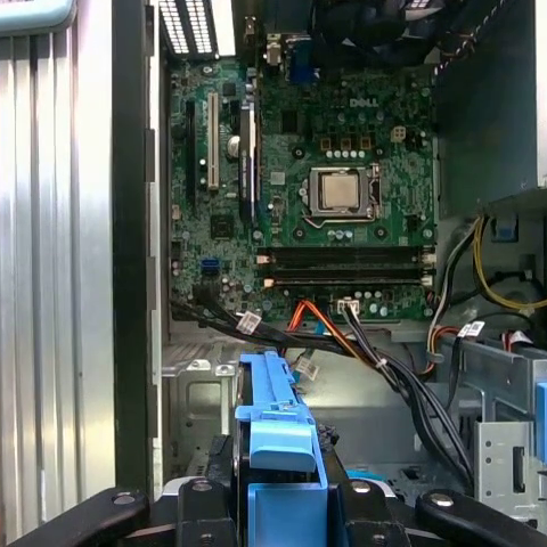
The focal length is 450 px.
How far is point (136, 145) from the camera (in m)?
0.26
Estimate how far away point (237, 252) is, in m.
0.42
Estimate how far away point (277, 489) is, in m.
0.12
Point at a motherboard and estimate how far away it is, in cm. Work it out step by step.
Position in the image: (302, 196)
Opposite edges: (170, 189), (433, 194)
Size in the image = sqrt((433 - 170)^2 + (194 - 189)^2) = 263 px
Real size: about 24.3 cm
Distance from the camera = focal length * real size / size in the image = 450 * 24.3 / 263 = 41.6 cm
